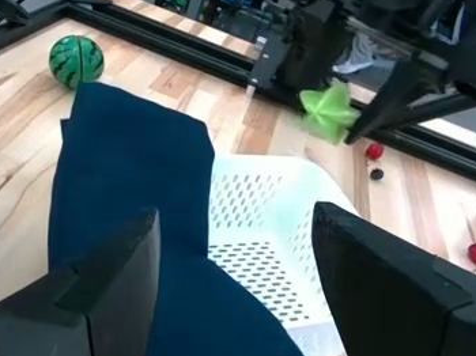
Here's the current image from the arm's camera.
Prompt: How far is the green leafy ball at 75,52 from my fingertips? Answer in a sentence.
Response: The Euclidean distance from the gripper fingertips to the green leafy ball at 75,52 is 0.441 m.

